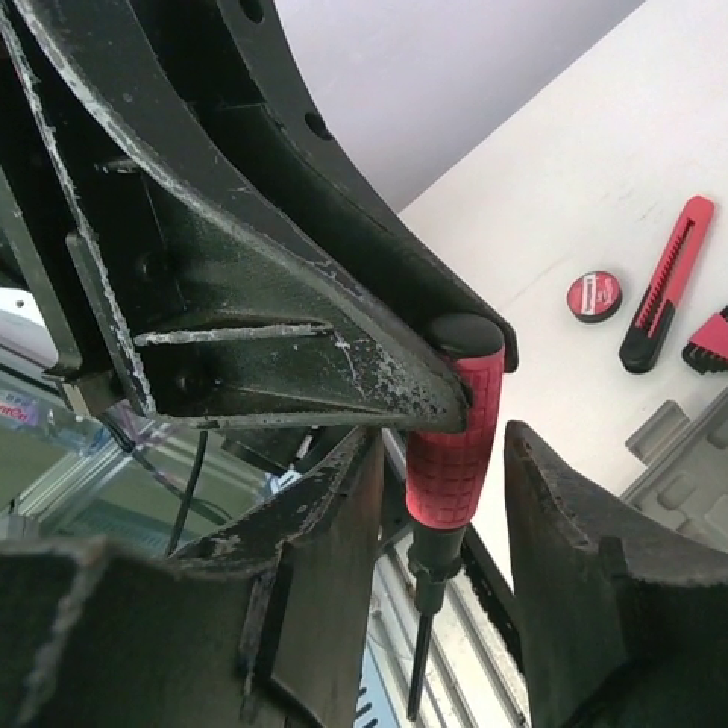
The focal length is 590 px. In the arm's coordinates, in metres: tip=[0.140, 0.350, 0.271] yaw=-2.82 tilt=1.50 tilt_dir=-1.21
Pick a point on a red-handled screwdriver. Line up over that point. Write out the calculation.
Red-handled screwdriver: pixel (446, 463)
Spot straight below the gripper: (441, 430)
Gap right in the image ≈ 0.003 m
Gap up in the image ≈ -0.010 m
Image right, in the arm's axes = (cos(yaw), sin(yaw)) = (cos(-2.82), sin(-2.82)) = (-0.949, -0.316)
Image up, in the arm's axes = (-sin(yaw), cos(yaw)) = (0.316, -0.949)
Move = gap right × image right + gap up × image up = 0.003 × (-0.949, -0.316) + (-0.010) × (0.316, -0.949) = (-0.006, 0.009) m
Goal = tip + move = (0.140, 0.350) + (-0.006, 0.009) = (0.134, 0.359) m
Length of the move = √((-0.006)² + 0.009²) = 0.011 m
Lined up already (within 0.02 m)? 0.011 < 0.02, so yes
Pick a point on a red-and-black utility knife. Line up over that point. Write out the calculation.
Red-and-black utility knife: pixel (658, 307)
Spot straight below the gripper: (441, 430)
Gap right in the image ≈ 0.035 m
Gap up in the image ≈ 0.206 m
Image right, in the arm's axes = (cos(yaw), sin(yaw)) = (cos(-2.82), sin(-2.82)) = (-0.949, -0.316)
Image up, in the arm's axes = (-sin(yaw), cos(yaw)) = (0.316, -0.949)
Move = gap right × image right + gap up × image up = 0.035 × (-0.949, -0.316) + 0.206 × (0.316, -0.949) = (0.032, -0.207) m
Goal = tip + move = (0.140, 0.350) + (0.032, -0.207) = (0.172, 0.143) m
Length of the move = √(0.032² + (-0.207)²) = 0.209 m
Lined up already (within 0.02 m)? 0.209 ≥ 0.02, so no
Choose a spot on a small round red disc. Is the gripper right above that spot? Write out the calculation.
Small round red disc: pixel (593, 296)
Spot straight below the gripper: (441, 430)
Gap right in the image ≈ -0.011 m (measured in the arm's xy plane; from this camera angle, the point appears right of the landing spot)
Gap up in the image ≈ 0.237 m
Image right, in the arm's axes = (cos(yaw), sin(yaw)) = (cos(-2.82), sin(-2.82)) = (-0.949, -0.316)
Image up, in the arm's axes = (-sin(yaw), cos(yaw)) = (0.316, -0.949)
Move = gap right × image right + gap up × image up = -0.011 × (-0.949, -0.316) + 0.237 × (0.316, -0.949) = (0.085, -0.221) m
Goal = tip + move = (0.140, 0.350) + (0.085, -0.221) = (0.225, 0.129) m
Length of the move = √(0.085² + (-0.221)²) = 0.237 m
Lined up (within 0.02 m)? 0.237 ≥ 0.02, so no
